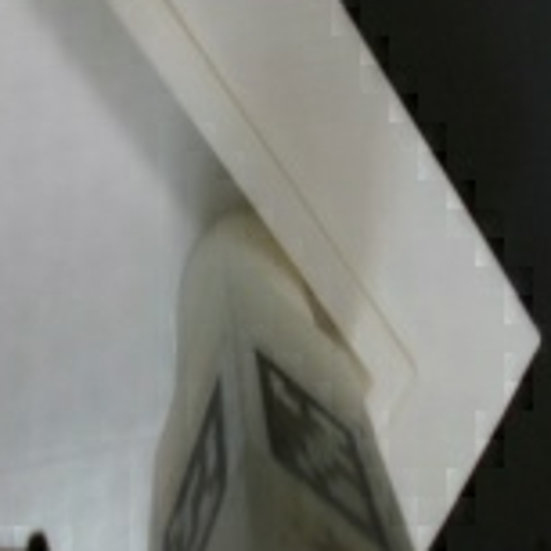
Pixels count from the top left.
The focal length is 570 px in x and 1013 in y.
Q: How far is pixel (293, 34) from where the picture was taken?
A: The distance from the camera to pixel (293, 34) is 10.6 cm.
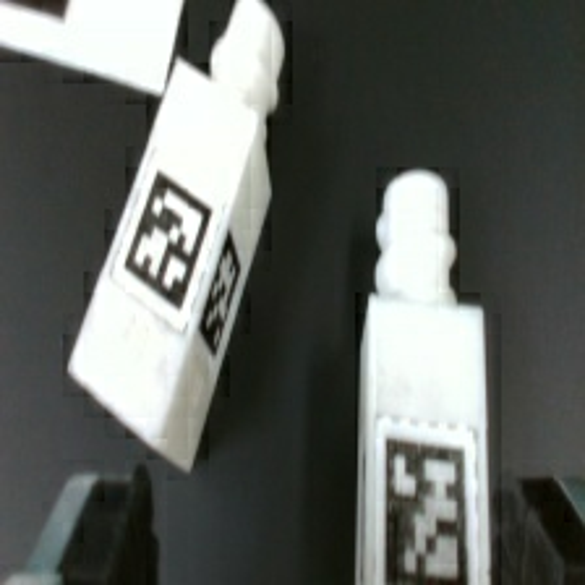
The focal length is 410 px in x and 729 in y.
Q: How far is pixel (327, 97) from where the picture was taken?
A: The distance from the camera to pixel (327, 97) is 16.3 cm.
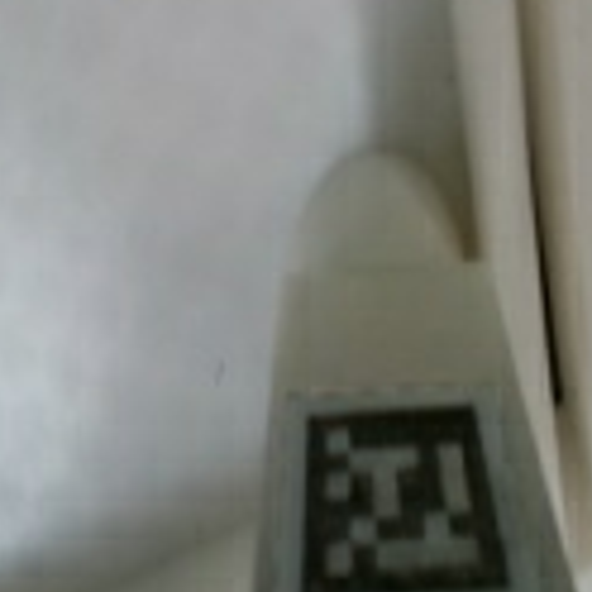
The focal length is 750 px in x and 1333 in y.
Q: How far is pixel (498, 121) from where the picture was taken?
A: The distance from the camera to pixel (498, 121) is 10.5 cm.
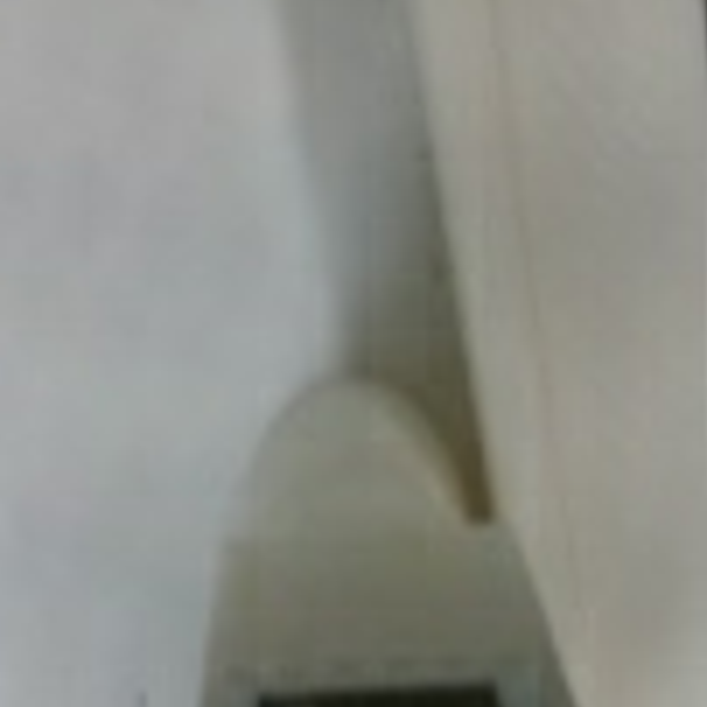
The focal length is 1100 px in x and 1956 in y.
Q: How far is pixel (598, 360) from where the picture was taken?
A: The distance from the camera to pixel (598, 360) is 11.7 cm.
